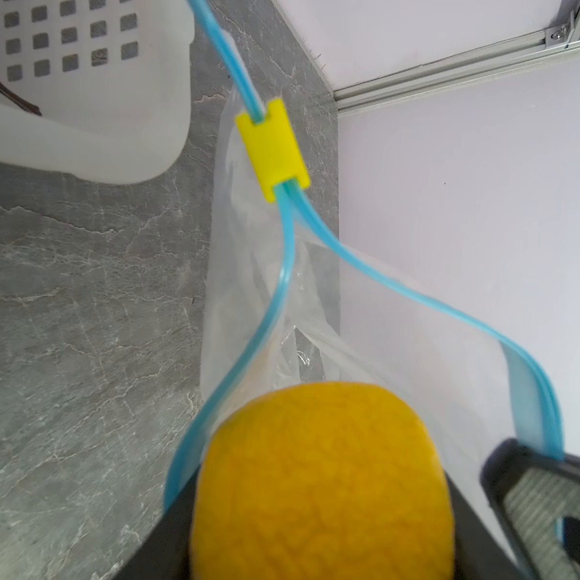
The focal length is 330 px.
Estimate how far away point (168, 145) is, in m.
0.125
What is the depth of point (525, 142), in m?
0.550
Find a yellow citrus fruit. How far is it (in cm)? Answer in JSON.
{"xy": [324, 482], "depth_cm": 6.1}
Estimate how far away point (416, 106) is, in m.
0.617
